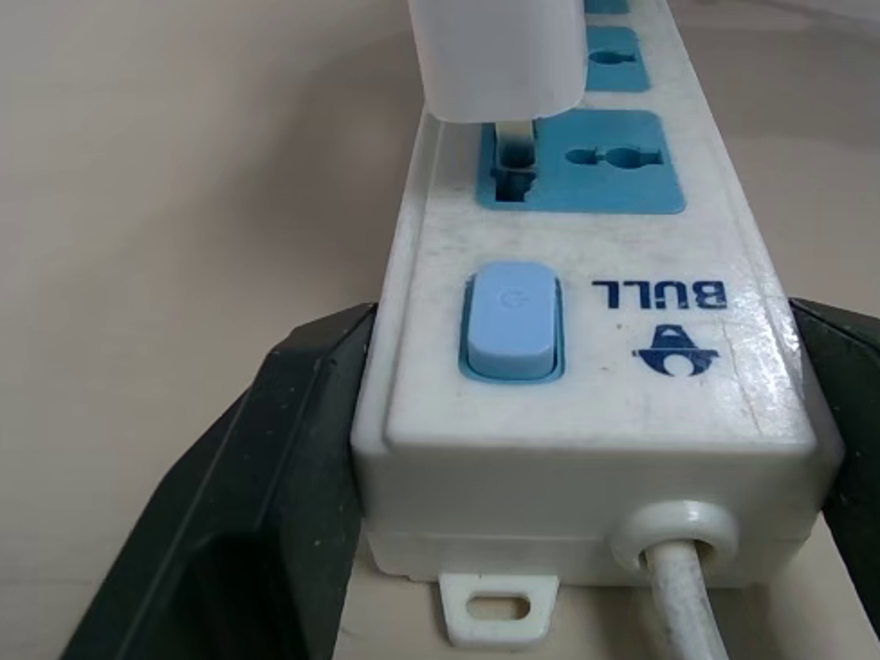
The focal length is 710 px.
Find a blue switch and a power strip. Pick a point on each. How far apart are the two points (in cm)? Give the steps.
Blue switch: at (513, 318), depth ≈ 8.9 cm
Power strip: at (680, 426), depth ≈ 8.1 cm
Difference across the image ≈ 2.3 cm
Depth difference = 8.9 - 8.1 = 0.8 cm
Total distance = sqrt(difference across the image^2 + depth difference^2) = sqrt(2.3^2 + 0.8^2) = 2.4 cm
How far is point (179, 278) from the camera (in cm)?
14.6
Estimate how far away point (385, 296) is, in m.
0.099
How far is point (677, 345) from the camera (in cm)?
9.1
